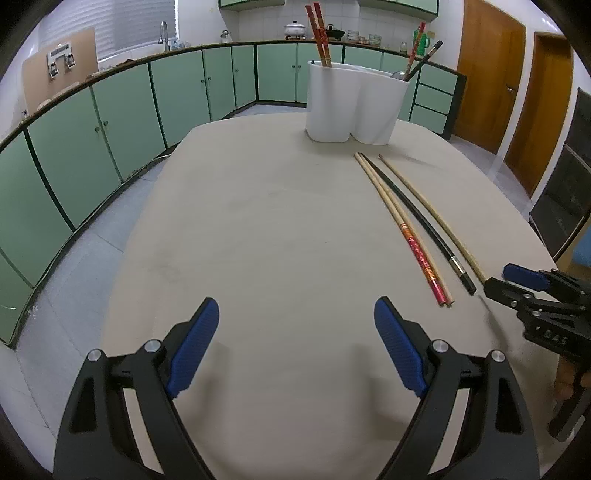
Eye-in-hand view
The range from the camera to the spot at pixel (362, 284) is 16.4 centimeters.
The distance between the lens and the spot at pixel (357, 410) is 10.4 centimeters.
The distance between the lens and the spot at pixel (239, 117) is 41.0 centimeters.
The camera is separated from the spot at pixel (381, 62) by 149.2 centimeters.
The distance separating the spot at pixel (381, 62) and the spot at pixel (263, 394) is roughly 236.8 centimeters.
